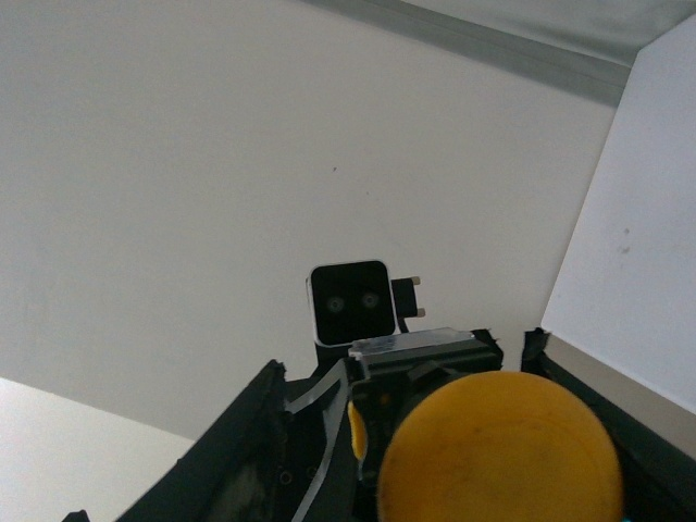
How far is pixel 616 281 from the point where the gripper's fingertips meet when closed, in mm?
626

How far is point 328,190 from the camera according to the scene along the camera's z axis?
0.764 metres

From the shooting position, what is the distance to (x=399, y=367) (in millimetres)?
101

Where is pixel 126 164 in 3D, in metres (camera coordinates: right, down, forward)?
(-0.390, -0.179, 0.757)

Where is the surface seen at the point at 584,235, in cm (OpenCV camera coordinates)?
(40.0, -5.2, 73.0)

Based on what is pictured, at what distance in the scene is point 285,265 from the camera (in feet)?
2.551

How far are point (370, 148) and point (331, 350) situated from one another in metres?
0.600

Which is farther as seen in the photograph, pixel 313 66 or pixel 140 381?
pixel 140 381

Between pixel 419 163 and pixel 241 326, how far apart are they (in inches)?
17.03

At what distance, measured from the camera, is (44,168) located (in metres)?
0.757

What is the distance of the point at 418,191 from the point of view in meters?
0.767

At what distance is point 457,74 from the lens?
746 millimetres

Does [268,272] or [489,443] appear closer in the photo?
[489,443]

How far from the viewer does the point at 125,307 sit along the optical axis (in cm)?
78.6

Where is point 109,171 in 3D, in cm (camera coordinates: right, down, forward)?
(-42.2, -16.8, 75.8)

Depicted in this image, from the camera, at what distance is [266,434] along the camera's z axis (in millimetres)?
86

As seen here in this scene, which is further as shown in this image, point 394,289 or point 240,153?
point 240,153

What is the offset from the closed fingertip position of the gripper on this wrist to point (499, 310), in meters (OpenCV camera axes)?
(0.268, 0.058, 0.689)

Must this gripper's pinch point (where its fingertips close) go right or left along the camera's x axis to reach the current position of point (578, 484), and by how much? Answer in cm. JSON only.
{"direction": "right", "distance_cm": 2.6}

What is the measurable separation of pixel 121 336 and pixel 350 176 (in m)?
0.511

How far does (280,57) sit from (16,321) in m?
0.675

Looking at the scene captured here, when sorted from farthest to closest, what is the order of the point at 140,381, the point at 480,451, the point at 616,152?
the point at 140,381, the point at 616,152, the point at 480,451

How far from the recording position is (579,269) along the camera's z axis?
2.345ft

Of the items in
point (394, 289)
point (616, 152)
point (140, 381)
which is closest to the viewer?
point (394, 289)

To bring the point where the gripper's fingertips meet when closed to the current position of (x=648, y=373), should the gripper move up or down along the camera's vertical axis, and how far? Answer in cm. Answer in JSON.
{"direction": "down", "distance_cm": 10.0}

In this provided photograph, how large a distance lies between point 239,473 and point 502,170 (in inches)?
30.67

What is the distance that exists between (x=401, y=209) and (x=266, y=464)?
0.705 m
